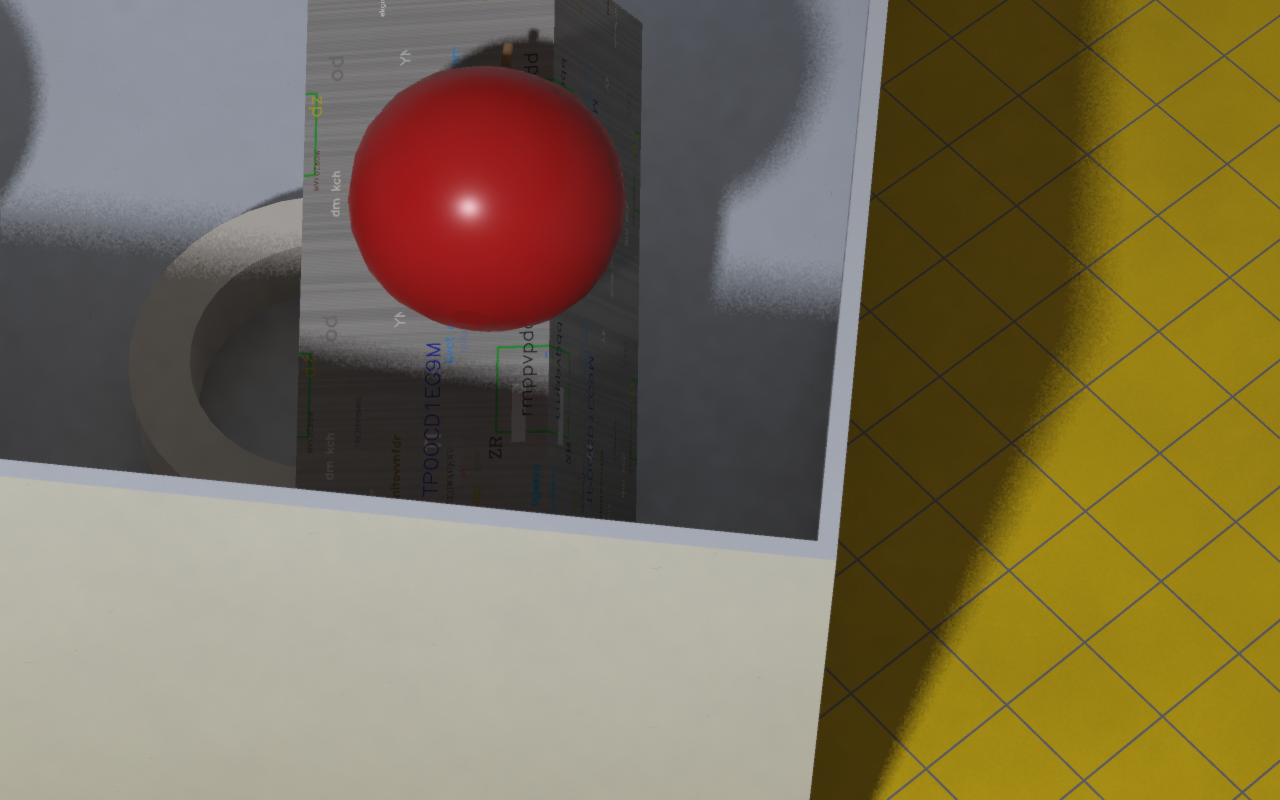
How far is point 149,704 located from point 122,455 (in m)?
0.19

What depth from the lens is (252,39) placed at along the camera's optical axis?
3.254 feet

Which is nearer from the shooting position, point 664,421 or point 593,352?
point 593,352

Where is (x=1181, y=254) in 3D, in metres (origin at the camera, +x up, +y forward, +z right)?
(0.043, 0.953, 0.160)

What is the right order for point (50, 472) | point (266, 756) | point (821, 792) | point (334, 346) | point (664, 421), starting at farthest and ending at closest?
point (664, 421), point (821, 792), point (334, 346), point (266, 756), point (50, 472)

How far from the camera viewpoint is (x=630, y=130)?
0.84 metres

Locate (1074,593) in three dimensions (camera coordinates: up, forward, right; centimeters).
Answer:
(-5.3, 89.0, 12.0)

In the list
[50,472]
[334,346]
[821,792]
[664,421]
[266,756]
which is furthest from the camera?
[664,421]

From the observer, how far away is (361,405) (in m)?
0.79

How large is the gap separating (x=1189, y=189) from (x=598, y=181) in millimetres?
291

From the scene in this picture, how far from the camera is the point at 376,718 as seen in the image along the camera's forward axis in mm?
722

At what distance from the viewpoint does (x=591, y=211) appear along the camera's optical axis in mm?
732

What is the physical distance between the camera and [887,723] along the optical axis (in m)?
0.87

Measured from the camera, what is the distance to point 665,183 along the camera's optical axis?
3.158ft

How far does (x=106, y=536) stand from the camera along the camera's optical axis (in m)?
0.67

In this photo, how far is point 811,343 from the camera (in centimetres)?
93.1

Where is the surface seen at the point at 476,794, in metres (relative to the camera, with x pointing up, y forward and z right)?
(-0.092, 0.748, -0.038)

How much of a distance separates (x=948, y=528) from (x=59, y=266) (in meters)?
0.27

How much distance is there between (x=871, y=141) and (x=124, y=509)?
179mm

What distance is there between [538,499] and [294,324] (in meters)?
0.18

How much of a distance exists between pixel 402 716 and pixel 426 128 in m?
0.13

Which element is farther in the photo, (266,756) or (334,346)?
(334,346)

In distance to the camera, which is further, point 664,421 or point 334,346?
point 664,421
